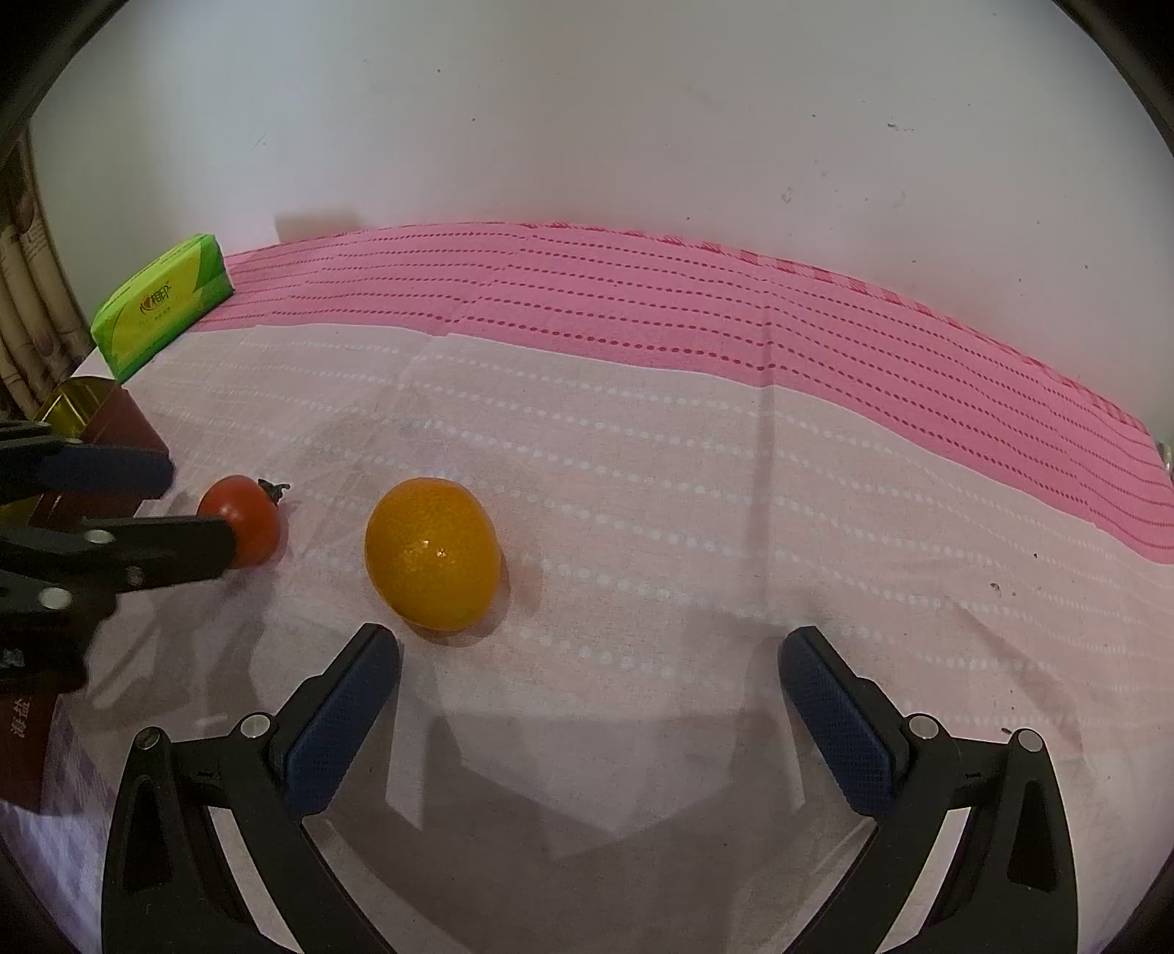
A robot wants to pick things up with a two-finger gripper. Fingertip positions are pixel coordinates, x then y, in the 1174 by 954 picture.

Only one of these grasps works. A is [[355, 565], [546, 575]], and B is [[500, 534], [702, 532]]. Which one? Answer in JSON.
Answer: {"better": "A", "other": "finger_hits_object"}

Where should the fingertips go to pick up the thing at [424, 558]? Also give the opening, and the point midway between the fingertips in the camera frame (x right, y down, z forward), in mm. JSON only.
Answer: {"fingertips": [[357, 624], [528, 520]], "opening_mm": 56, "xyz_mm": [-39, 20, 117]}

